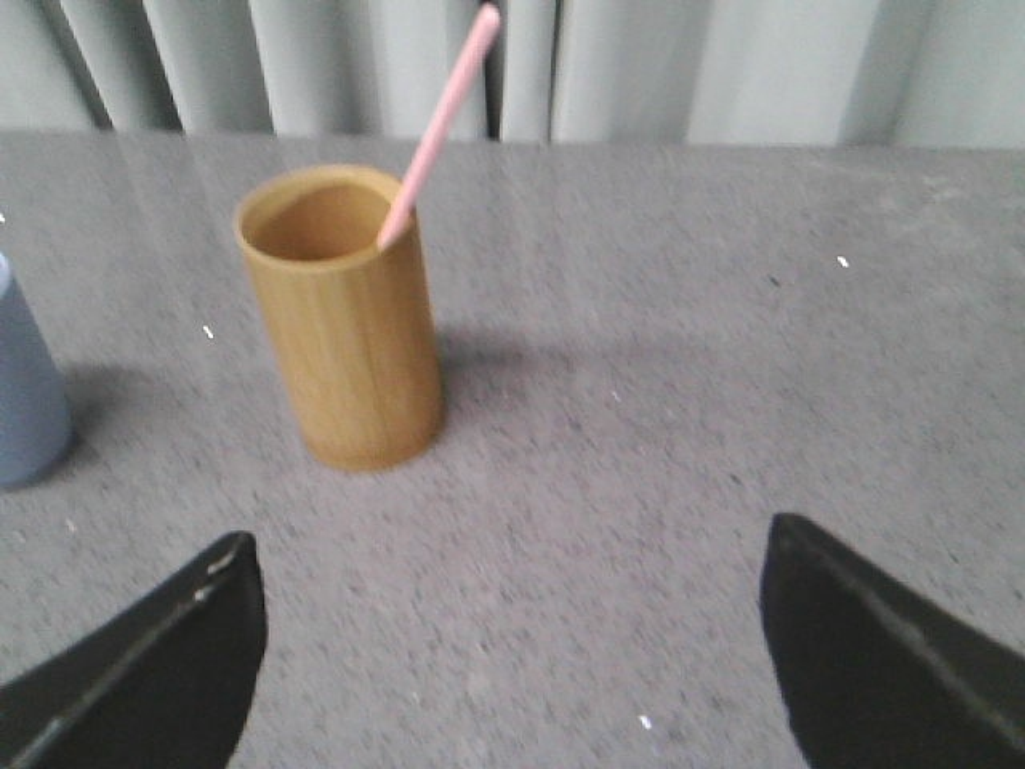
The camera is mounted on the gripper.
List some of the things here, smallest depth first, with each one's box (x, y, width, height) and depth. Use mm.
pink stick: [376, 3, 125, 247]; 293 mm
orange-brown cup: [234, 165, 210, 304]; 332 mm

